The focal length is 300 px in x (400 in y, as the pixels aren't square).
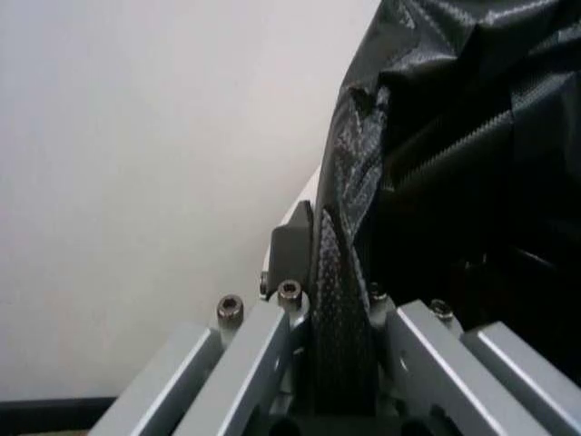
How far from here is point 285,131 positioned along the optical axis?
37.1 cm

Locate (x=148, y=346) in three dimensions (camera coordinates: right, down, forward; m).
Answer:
(-0.222, 0.149, 0.460)

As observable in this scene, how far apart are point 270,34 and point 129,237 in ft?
0.884

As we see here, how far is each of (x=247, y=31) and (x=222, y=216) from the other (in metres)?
0.176

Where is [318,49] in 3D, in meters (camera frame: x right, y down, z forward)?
(0.033, -0.149, 0.344)

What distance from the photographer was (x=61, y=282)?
15.97 inches

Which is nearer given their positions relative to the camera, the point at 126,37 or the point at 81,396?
the point at 126,37

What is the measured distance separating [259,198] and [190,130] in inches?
4.24

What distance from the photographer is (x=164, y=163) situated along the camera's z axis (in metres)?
0.367

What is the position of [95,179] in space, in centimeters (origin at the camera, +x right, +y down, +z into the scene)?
(-24.2, -3.7, 36.4)

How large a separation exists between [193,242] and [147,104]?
145 mm

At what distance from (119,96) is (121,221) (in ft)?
0.398

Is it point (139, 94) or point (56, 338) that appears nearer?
point (139, 94)

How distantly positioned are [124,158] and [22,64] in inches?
4.66

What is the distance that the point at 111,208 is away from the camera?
0.379 meters

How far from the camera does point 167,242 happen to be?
0.404 metres

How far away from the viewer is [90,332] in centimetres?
44.0

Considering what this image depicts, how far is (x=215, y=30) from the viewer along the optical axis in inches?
12.80

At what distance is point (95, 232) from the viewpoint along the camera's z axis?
15.23 inches

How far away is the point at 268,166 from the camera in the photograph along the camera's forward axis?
384mm
